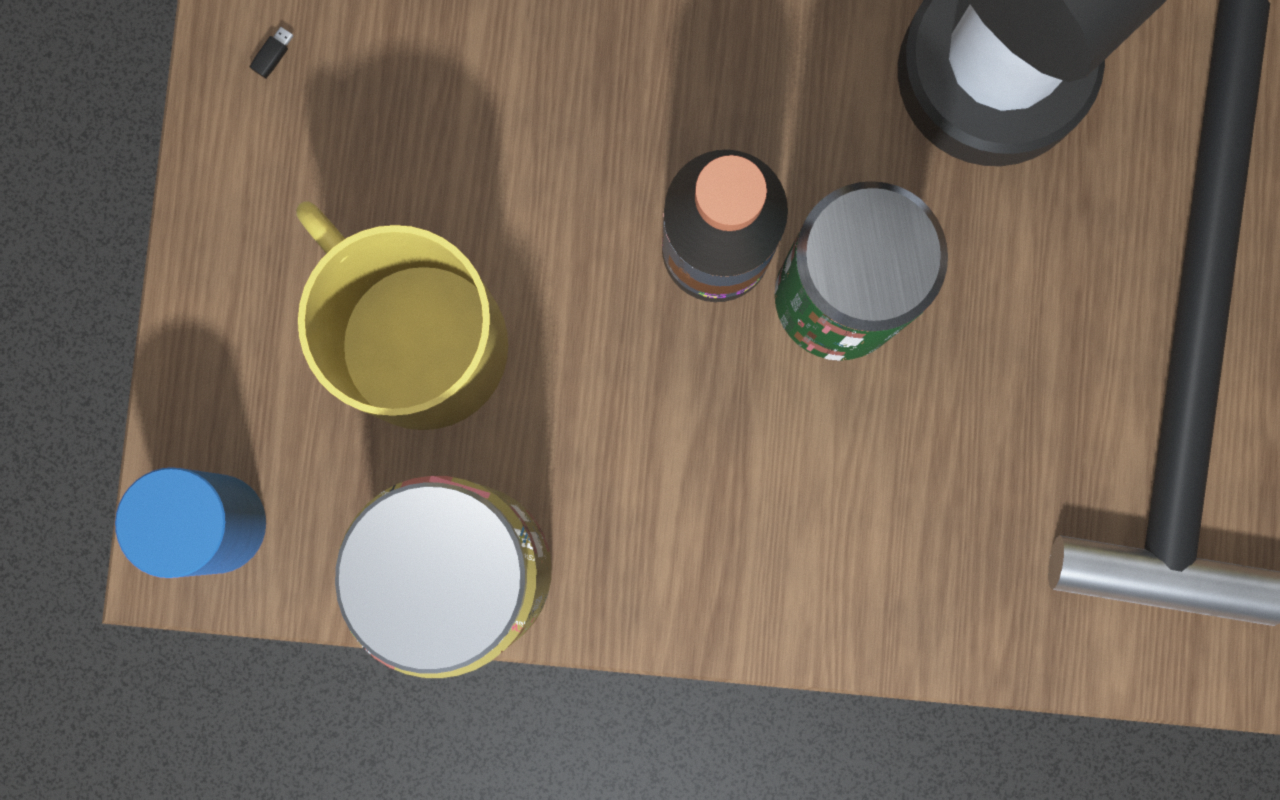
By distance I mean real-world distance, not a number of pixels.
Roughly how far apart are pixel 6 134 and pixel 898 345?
1.279m

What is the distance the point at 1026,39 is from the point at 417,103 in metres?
0.320

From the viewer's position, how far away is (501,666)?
66.26 inches

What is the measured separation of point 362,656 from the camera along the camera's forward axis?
168.4 centimetres

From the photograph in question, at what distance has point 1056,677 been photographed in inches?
30.87

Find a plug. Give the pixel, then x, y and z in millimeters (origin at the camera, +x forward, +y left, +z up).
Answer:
[271,53], at (805, 189, 178)

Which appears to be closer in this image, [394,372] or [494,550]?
[494,550]

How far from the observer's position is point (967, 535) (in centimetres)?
79.0

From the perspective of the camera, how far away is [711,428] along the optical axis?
2.609 ft

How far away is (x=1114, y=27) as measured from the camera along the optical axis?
23.91 inches

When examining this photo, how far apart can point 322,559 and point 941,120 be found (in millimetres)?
378

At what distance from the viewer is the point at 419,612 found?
650 mm

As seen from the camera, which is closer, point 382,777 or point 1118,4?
point 1118,4

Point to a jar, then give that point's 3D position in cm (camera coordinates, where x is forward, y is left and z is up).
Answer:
(441, 575), at (65.2, 8.2, -7.3)

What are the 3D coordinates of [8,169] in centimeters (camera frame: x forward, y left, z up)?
(173.1, 69.5, 25.4)

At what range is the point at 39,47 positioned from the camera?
1743mm

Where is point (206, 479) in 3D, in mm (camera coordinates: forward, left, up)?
(717, 198, -36)

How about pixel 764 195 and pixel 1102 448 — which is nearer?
pixel 764 195
